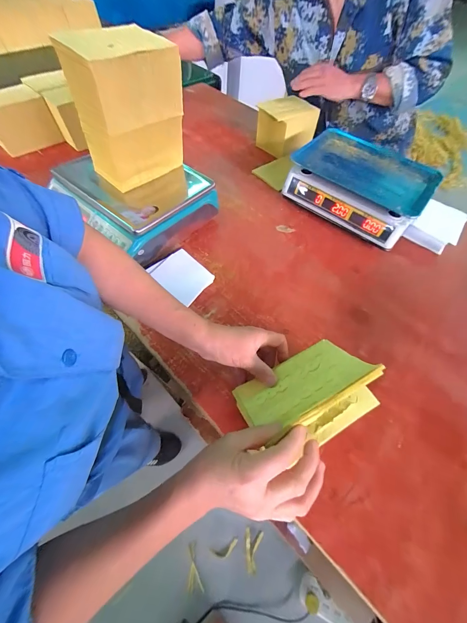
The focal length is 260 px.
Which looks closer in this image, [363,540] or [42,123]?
[363,540]

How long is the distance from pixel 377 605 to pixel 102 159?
82.0 cm

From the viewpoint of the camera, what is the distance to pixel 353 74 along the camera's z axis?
2.396ft

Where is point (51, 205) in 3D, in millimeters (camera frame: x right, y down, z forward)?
(-200, -116, 284)

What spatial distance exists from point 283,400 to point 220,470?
11.7cm

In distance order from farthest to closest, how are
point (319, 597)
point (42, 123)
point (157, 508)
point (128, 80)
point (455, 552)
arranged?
point (319, 597), point (42, 123), point (128, 80), point (455, 552), point (157, 508)

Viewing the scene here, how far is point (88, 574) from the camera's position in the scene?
263 millimetres

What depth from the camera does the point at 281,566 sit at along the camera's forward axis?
1.001 meters

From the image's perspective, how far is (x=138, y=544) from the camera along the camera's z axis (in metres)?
0.269

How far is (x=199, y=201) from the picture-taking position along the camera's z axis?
1.880 feet

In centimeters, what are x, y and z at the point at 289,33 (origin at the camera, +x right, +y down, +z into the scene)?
(16.6, -82.9, 77.5)

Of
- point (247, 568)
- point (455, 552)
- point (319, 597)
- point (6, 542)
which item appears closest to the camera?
point (6, 542)

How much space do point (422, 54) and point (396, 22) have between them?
100 millimetres

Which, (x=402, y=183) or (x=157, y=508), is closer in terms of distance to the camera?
(x=157, y=508)

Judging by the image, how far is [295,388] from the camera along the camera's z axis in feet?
1.147

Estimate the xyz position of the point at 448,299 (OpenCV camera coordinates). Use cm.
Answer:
(47.0, -2.5, 56.7)

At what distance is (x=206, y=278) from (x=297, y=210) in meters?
0.348

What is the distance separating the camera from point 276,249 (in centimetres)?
62.0

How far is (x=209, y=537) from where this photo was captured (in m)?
1.048

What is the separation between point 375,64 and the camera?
2.342ft

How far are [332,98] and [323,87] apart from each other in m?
0.040

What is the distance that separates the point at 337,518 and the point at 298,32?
45.99 inches

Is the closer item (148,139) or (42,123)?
(148,139)
